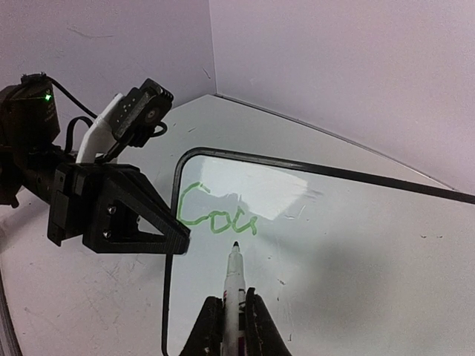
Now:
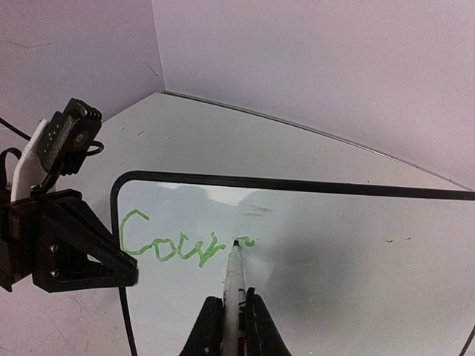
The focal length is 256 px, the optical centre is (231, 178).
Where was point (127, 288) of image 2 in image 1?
[174, 256]
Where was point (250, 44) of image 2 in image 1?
[302, 56]
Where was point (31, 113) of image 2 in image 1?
[86, 99]
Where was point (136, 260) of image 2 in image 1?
[189, 230]
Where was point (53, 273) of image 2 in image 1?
[105, 233]
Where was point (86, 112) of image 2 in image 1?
[161, 91]
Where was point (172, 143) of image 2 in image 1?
[221, 142]
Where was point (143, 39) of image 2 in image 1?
[199, 42]
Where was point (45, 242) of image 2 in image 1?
[104, 203]
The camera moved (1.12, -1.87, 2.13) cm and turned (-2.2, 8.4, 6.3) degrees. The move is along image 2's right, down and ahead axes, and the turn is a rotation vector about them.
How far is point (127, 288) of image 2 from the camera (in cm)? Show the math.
In image 1: (174, 256)
Lens distortion: too large to triangulate
Depth ~ 16.0 cm
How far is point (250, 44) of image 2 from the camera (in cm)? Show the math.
In image 1: (302, 56)
Lens distortion: too large to triangulate
Depth ~ 53.6 cm
